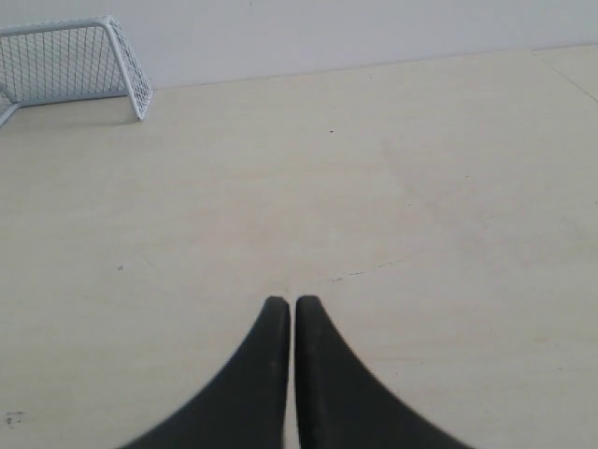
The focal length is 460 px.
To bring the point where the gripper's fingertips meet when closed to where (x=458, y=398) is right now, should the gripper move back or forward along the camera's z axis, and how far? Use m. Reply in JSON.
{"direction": "forward", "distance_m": 0.147}

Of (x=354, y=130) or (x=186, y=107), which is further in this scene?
(x=186, y=107)

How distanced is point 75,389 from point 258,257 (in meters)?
0.15

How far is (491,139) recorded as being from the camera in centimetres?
47.5

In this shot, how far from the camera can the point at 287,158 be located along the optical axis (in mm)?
482

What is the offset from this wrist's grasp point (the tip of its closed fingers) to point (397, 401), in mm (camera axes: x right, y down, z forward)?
(16, -1, -48)

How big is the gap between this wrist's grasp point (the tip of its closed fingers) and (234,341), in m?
0.20

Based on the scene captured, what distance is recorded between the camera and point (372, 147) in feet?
1.59

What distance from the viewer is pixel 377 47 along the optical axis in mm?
632

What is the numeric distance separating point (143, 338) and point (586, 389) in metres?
0.28

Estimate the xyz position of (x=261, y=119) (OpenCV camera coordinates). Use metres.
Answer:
(-0.044, -0.103, 0.556)

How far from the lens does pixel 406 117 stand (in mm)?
529

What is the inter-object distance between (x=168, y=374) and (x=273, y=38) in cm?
46.1

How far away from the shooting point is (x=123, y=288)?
0.36 metres

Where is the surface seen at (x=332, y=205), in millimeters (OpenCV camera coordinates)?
(31, 1, 414)

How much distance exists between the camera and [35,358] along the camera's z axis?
315 millimetres

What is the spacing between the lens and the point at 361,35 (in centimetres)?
61.9

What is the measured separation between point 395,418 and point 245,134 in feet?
1.58

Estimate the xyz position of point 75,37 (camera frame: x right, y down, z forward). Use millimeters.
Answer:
(-277, -208, 579)

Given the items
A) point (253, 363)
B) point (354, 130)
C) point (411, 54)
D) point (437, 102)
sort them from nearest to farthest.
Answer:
point (253, 363)
point (354, 130)
point (437, 102)
point (411, 54)

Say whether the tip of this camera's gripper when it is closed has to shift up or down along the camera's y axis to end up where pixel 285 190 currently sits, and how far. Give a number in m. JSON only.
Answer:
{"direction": "up", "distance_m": 0.046}

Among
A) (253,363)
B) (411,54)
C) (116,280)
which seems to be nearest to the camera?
(253,363)

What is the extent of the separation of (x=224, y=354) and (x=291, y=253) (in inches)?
3.95

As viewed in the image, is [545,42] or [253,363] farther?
[545,42]

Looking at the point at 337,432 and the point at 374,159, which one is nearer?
the point at 337,432

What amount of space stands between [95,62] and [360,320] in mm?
496

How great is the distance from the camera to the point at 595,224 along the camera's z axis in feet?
1.20
